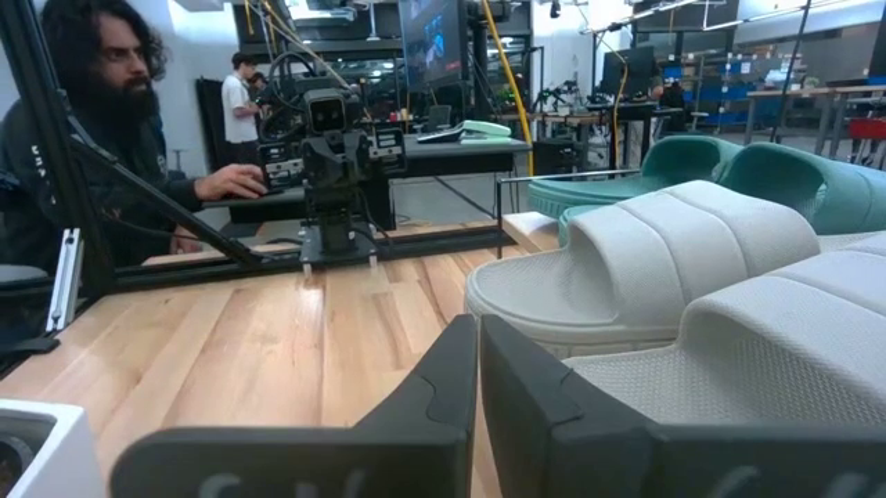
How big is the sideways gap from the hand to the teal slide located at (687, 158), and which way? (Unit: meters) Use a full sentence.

The lateral offset of the teal slide located at (687, 158) from the gripper fingertips is 0.204 meters right.

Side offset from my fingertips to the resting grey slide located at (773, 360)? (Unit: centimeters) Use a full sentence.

Laterally, the resting grey slide located at (773, 360) lies away from the gripper tips by 6.2 centimeters right.

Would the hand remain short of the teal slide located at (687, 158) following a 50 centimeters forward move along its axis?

nope

